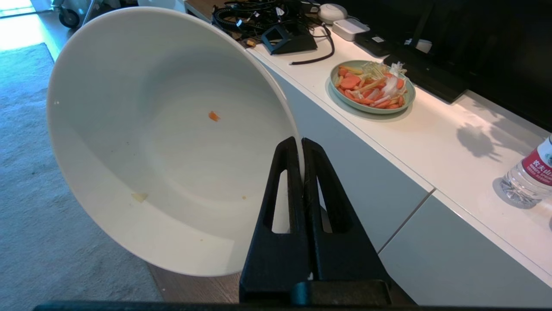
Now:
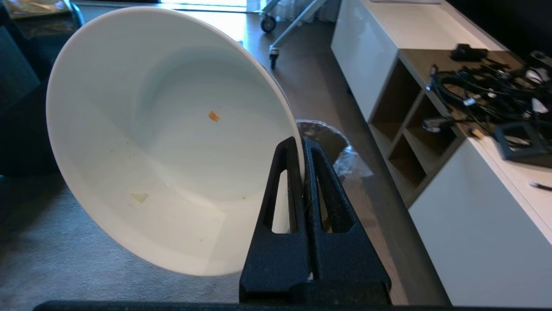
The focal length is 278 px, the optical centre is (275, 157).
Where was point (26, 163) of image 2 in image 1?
out of view
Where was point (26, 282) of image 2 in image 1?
out of view
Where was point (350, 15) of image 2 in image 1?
out of view
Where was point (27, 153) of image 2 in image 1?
out of view
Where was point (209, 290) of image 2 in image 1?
[149, 277]
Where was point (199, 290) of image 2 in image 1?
[138, 280]
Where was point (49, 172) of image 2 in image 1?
out of view
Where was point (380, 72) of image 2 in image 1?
hidden
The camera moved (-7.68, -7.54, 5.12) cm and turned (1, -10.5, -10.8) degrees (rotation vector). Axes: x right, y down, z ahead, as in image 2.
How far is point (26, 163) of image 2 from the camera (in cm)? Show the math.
In image 1: out of view, so can't triangulate
Estimated depth ≈ 87.0 cm
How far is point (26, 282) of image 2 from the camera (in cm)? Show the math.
In image 1: out of view, so can't triangulate
Estimated depth ≈ 70.7 cm
